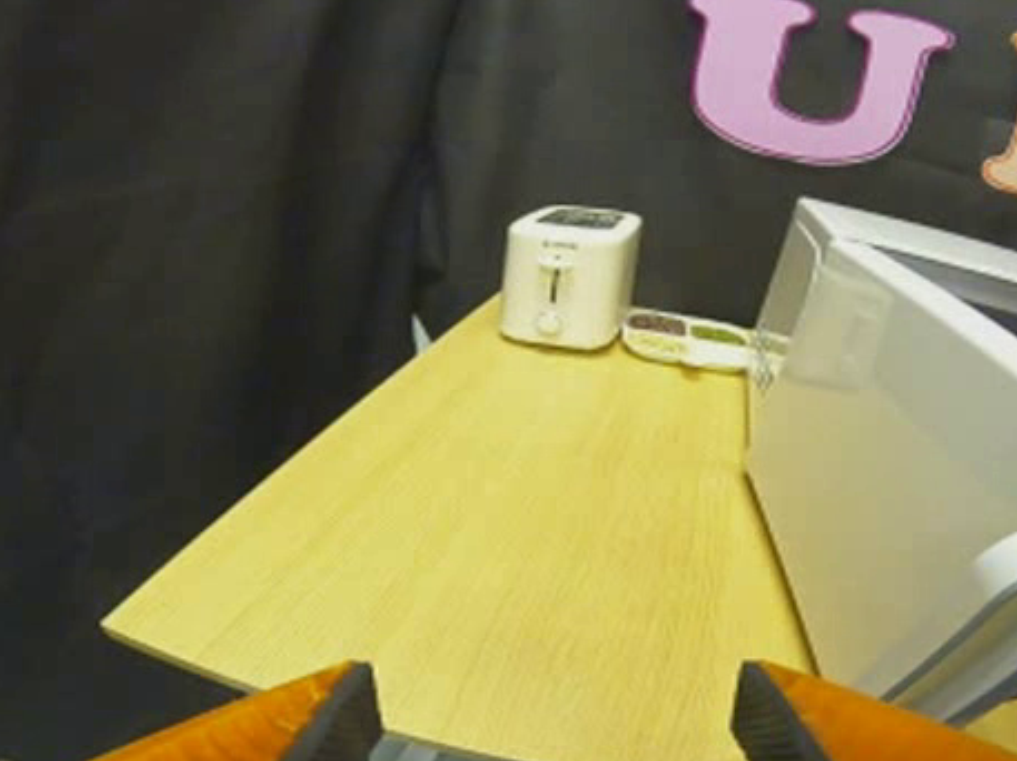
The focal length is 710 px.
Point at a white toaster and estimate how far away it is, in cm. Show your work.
Location: (570, 243)
Endpoints: (506, 270), (632, 283)
Apparent span = sqrt((632 - 506)^2 + (283 - 270)^2) = 127 px
Physical span: about 13.5 cm
Distance = focal length * physical span / apparent span = 710 * 13.5 / 127 = 75.5 cm
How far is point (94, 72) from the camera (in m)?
0.40
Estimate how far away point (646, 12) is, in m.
0.71
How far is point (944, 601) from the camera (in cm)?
21.5
